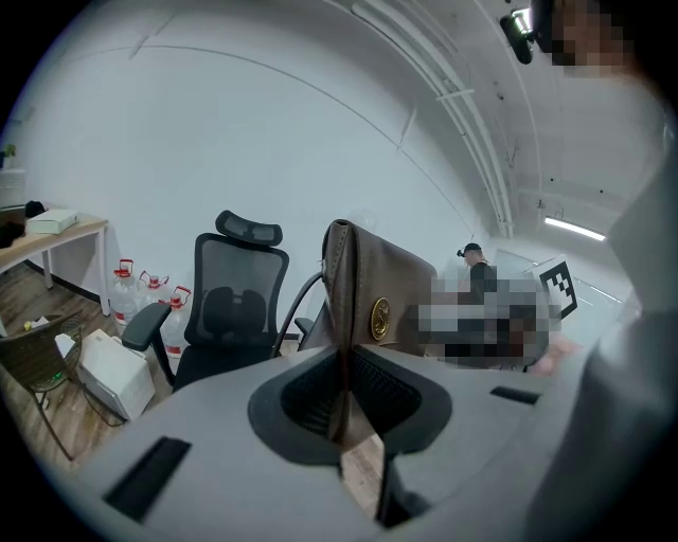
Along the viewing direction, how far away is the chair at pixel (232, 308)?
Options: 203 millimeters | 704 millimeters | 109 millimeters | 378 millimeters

704 millimeters

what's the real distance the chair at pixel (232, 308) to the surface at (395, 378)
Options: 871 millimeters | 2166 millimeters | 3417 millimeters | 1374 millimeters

871 millimeters

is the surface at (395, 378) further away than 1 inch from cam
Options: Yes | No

Yes

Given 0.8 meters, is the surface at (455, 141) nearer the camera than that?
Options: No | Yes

No

